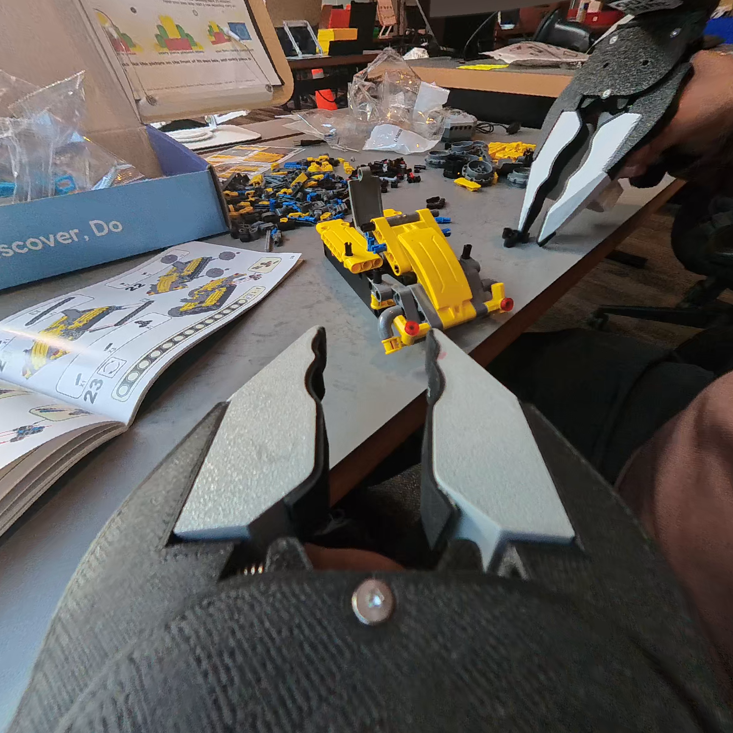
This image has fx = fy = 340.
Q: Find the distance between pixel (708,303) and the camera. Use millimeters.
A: 997 millimeters.
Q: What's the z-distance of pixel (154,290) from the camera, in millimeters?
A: 258 millimeters.
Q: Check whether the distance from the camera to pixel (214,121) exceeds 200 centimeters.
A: No.
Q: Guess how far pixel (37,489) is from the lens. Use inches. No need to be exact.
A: 6 inches.
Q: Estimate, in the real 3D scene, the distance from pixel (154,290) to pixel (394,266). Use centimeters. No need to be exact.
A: 18 centimeters.
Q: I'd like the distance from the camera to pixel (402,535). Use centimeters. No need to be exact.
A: 36 centimeters.
